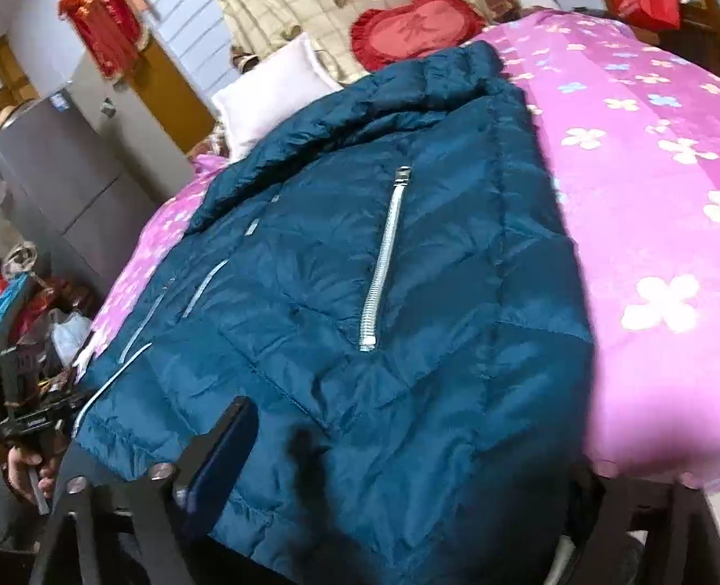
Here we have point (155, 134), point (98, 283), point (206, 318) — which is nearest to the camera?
point (206, 318)

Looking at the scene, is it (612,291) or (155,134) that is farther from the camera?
(155,134)

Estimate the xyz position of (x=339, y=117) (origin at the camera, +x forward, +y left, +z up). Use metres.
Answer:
(0.330, 0.024, 0.192)

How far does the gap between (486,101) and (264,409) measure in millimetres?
298

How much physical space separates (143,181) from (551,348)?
2.319m

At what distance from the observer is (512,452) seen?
0.282ft

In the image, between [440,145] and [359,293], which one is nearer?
[359,293]

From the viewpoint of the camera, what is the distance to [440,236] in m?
0.174

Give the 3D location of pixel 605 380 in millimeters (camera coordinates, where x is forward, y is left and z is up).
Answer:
(99, -93, -32)

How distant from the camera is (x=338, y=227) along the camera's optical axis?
0.234 metres

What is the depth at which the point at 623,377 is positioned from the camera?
9.4 centimetres

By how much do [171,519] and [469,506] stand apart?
81mm

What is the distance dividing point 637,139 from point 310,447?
29.7 centimetres

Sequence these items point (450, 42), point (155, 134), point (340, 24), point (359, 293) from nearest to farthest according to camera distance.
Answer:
point (359, 293)
point (450, 42)
point (340, 24)
point (155, 134)

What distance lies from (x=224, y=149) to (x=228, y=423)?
1311mm

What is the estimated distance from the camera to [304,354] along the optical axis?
16.3 cm

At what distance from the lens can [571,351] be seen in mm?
100

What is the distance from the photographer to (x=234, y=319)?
0.208 meters

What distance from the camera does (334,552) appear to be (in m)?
0.097

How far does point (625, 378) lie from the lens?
0.094m

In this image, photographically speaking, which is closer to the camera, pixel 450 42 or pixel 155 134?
pixel 450 42

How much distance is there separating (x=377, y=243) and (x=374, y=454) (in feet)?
0.414

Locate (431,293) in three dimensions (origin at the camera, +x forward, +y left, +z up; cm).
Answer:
(15.1, -3.3, 0.0)
